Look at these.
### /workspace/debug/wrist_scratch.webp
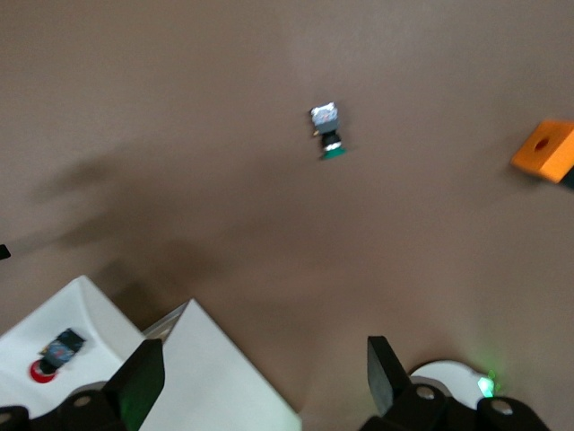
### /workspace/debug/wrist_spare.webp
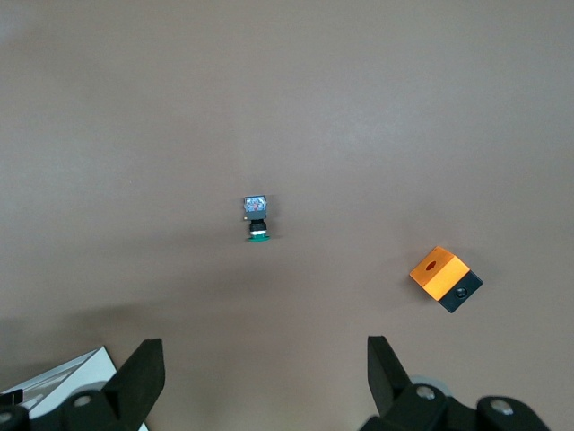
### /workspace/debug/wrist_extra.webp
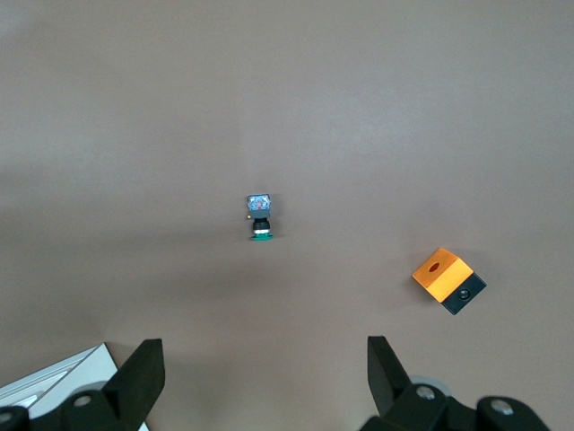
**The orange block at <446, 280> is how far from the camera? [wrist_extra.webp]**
54.6 cm.

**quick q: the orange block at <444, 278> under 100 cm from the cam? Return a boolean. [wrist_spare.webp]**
True

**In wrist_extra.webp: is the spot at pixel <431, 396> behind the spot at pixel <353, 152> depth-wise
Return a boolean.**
False

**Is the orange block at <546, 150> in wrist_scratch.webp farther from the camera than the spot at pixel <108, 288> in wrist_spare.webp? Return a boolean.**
False

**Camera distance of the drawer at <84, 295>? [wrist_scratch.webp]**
48.0 cm.

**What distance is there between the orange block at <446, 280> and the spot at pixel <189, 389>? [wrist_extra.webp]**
51.9 cm.

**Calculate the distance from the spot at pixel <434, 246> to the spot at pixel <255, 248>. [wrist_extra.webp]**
31.8 cm.

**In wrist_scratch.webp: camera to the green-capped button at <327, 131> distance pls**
51.9 cm.

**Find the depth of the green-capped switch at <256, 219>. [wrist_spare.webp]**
59.2 cm.

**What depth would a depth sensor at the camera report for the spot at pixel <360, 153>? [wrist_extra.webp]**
59.5 cm.

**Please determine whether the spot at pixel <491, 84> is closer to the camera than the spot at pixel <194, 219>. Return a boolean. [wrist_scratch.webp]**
True

